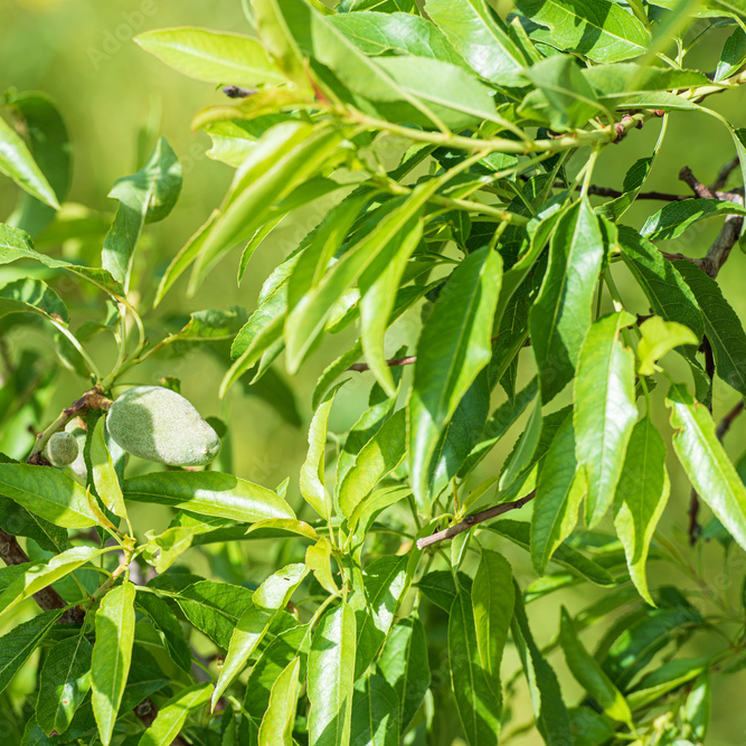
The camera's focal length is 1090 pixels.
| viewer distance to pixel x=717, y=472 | 0.279m |
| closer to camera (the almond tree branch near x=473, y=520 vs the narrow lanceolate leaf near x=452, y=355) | The narrow lanceolate leaf |
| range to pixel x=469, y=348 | 0.262m |
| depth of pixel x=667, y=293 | 0.304m |
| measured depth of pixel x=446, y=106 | 0.264m |
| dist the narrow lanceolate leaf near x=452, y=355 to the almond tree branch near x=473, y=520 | 0.077m |
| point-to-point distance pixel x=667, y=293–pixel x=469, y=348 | 0.078m |
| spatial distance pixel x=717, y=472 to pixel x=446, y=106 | 0.117m |
